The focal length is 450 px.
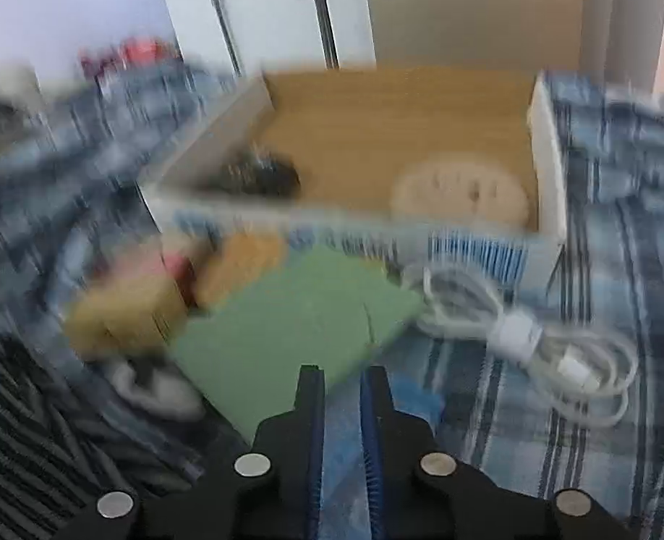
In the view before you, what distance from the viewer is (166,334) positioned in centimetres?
18.6

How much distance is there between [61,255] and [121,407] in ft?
0.544

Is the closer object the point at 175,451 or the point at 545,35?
the point at 175,451

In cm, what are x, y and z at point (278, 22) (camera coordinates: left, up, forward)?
(20.3, 94.0, 149.6)

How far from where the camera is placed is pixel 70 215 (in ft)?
0.970

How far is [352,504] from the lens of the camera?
133 mm

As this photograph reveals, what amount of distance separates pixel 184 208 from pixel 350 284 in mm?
114

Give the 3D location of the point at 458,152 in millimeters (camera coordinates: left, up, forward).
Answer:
(-90, 84, 301)

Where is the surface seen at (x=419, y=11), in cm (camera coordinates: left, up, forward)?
(-20.4, 60.6, 90.5)

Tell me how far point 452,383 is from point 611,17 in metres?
1.592

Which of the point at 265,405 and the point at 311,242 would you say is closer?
the point at 265,405

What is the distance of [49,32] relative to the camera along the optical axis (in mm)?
2176

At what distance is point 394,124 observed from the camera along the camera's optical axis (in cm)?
33.6

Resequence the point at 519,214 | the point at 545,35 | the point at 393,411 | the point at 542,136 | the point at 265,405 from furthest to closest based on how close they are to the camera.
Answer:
the point at 545,35, the point at 542,136, the point at 519,214, the point at 265,405, the point at 393,411

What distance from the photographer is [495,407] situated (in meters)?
0.176

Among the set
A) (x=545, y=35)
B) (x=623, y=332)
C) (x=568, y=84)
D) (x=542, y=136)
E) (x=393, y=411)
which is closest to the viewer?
(x=393, y=411)

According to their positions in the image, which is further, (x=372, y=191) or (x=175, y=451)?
(x=372, y=191)

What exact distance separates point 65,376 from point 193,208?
4.78 inches

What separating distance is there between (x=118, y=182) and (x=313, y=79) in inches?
7.18

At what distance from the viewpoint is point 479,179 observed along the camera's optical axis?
0.839ft

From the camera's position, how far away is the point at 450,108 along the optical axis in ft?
1.098

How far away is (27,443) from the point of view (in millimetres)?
157
